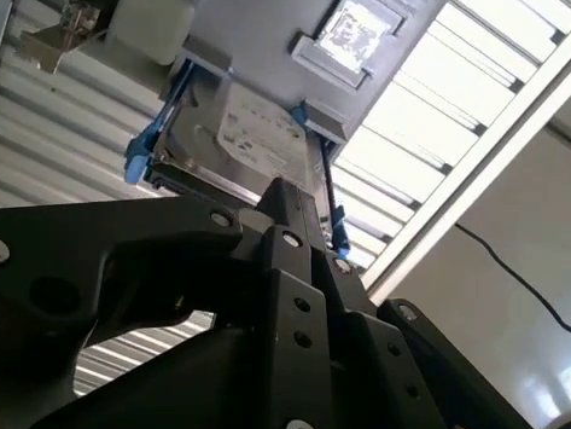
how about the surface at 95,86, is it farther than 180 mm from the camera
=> yes
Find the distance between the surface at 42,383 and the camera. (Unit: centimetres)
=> That's 6.7 cm.
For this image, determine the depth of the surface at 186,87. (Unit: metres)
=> Depth: 0.282 m.
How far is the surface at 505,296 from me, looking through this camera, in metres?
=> I'd estimate 1.494 m.
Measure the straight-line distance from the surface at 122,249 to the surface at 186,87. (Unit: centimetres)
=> I'd say 21.5 cm.
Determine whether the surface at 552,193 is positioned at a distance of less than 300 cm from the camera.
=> yes
